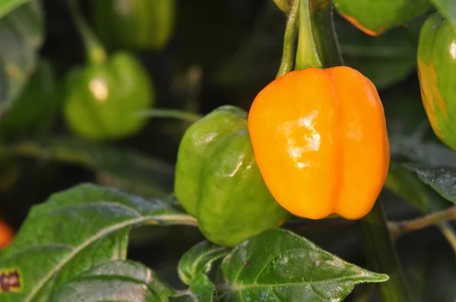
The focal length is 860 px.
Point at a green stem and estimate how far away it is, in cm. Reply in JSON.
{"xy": [171, 114], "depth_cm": 31.0}
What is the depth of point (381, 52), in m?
0.400
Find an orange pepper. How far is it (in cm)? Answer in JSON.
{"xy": [321, 141], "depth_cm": 22.0}
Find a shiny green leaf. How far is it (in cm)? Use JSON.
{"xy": [199, 260], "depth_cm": 26.7}
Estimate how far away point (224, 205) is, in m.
0.251
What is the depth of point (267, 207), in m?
0.251
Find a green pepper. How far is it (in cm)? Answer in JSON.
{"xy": [223, 180], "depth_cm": 24.9}
